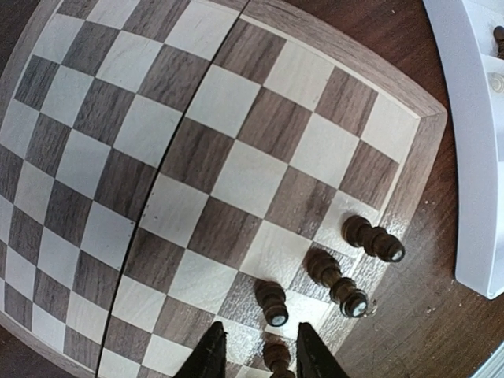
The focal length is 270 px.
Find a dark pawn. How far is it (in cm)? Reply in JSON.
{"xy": [379, 243], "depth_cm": 10.7}
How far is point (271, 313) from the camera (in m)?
0.115
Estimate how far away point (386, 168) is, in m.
0.139
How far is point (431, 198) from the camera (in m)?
0.171
